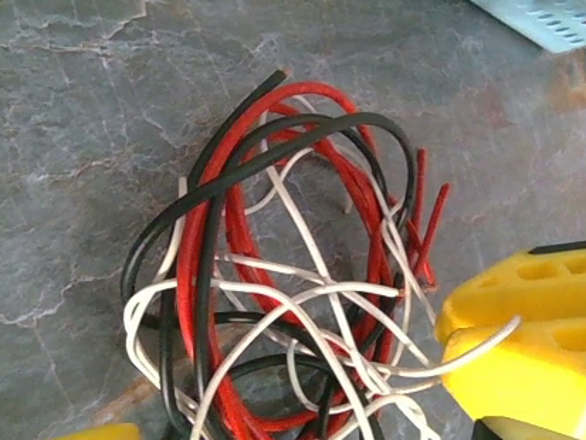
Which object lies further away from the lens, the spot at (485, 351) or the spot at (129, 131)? spot at (129, 131)
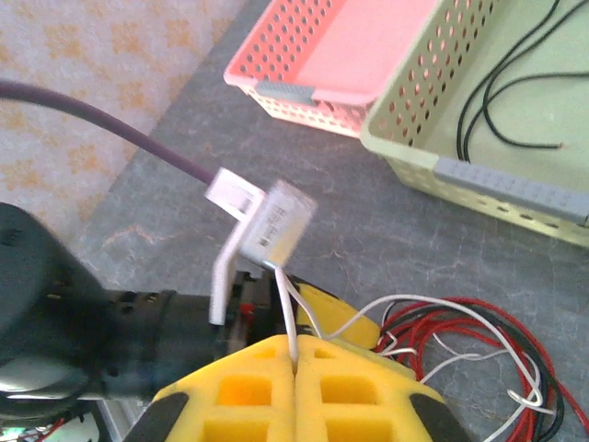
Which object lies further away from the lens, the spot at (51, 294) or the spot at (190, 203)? spot at (190, 203)
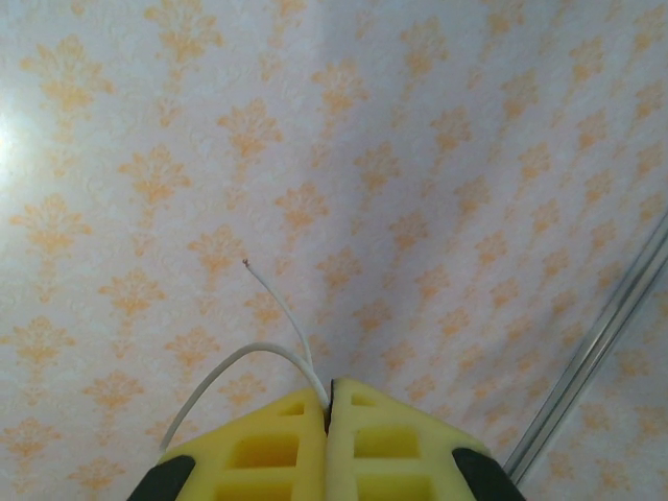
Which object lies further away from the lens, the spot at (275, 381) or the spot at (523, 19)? spot at (275, 381)
